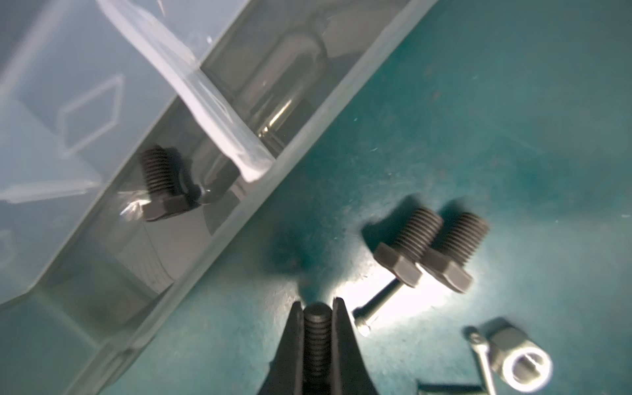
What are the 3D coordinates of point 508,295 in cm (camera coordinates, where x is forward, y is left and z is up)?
(11.8, -10.4, -5.2)

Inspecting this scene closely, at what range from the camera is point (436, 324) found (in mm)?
121

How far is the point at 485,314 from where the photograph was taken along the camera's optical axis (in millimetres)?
119

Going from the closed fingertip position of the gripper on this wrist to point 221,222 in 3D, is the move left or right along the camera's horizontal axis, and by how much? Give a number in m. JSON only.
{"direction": "left", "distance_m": 0.046}

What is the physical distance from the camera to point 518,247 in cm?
11.5

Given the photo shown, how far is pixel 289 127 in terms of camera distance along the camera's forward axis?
10.6 centimetres

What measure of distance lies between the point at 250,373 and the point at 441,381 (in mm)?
109

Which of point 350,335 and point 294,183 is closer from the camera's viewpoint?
point 350,335

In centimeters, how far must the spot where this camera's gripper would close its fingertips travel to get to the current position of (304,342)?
1.8

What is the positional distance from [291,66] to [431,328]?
14.7cm

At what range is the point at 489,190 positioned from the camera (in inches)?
4.39

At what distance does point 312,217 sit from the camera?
0.12 metres

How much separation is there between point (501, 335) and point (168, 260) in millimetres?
181

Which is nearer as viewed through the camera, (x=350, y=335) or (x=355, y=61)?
(x=350, y=335)

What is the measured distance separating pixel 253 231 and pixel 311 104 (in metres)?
0.07

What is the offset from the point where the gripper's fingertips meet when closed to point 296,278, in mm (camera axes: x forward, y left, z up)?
(25, 8, 7)

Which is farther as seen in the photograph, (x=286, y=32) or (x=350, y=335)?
(x=286, y=32)

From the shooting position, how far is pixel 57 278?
118mm

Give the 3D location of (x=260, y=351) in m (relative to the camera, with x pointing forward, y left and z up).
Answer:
(0.124, 0.029, -0.084)

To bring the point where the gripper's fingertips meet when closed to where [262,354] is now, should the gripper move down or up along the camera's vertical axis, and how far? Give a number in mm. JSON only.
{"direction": "down", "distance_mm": 35}

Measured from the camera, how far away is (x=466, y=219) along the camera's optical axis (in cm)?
10.5

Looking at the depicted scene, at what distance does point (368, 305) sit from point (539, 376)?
9.0 centimetres

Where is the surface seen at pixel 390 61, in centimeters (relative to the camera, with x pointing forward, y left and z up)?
(10.4, -3.7, 5.8)

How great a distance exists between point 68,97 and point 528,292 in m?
0.25

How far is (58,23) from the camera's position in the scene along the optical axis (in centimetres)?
10.4
